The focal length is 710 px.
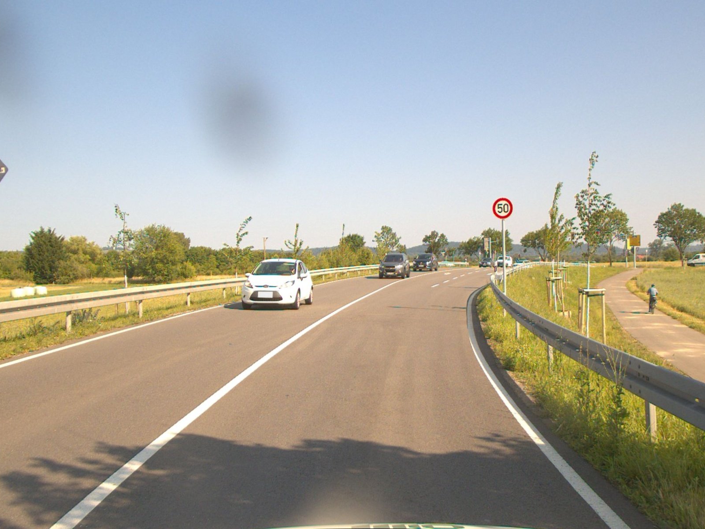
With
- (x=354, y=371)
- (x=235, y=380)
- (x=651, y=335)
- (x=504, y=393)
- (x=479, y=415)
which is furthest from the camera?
(x=651, y=335)

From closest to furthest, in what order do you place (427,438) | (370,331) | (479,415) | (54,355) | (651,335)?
(427,438) → (479,415) → (54,355) → (370,331) → (651,335)

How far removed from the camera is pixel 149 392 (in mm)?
8083

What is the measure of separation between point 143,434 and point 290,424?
130 cm

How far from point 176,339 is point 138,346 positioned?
3.60ft

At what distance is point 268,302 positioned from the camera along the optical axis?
21563 millimetres

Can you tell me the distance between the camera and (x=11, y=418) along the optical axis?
22.1 feet

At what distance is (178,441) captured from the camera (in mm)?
5944

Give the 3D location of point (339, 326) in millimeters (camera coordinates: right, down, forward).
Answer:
(-286, 1317, 15854)

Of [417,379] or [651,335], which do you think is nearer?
[417,379]

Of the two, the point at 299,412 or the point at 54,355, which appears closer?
the point at 299,412

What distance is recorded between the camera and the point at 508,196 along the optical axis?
20172 millimetres

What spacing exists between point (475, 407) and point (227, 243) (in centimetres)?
3323

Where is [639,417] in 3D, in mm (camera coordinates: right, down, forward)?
(2529, 1287, 6225)

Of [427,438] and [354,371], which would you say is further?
[354,371]

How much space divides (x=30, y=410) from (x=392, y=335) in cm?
799

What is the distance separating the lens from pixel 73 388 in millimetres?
8316

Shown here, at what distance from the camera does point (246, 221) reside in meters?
40.3

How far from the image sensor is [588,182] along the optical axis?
64.6ft

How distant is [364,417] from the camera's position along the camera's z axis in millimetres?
6887

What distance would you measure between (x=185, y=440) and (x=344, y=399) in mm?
2152

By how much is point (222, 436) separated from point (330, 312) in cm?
1364

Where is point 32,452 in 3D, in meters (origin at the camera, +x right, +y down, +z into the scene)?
(-2.48, 1.39, 5.60)
